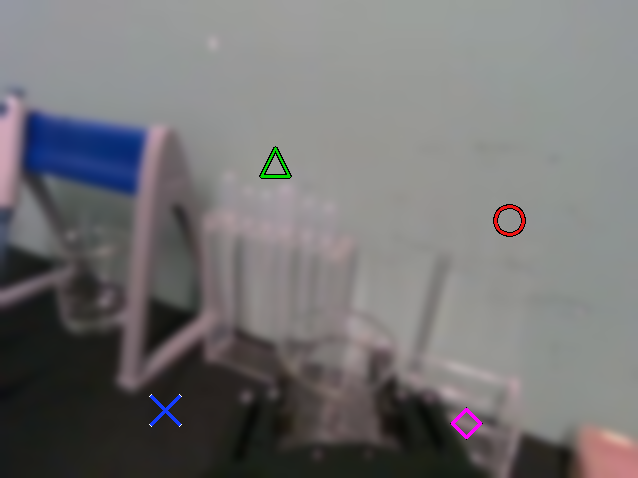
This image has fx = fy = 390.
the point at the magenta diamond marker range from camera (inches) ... 15.8
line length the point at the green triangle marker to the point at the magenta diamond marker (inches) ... 13.5
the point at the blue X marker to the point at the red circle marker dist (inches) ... 15.2
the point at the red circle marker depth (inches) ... 13.9
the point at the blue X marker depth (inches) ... 15.8
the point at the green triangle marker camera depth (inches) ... 17.4
